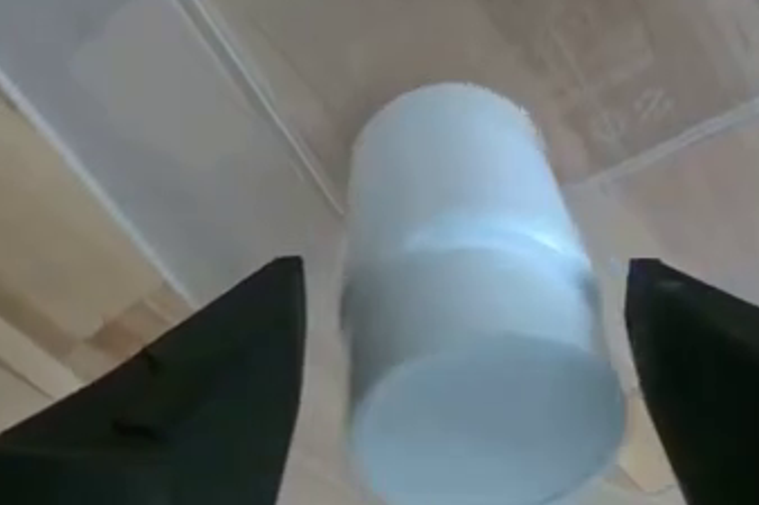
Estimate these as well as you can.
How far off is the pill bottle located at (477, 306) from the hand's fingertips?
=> 2.0 cm
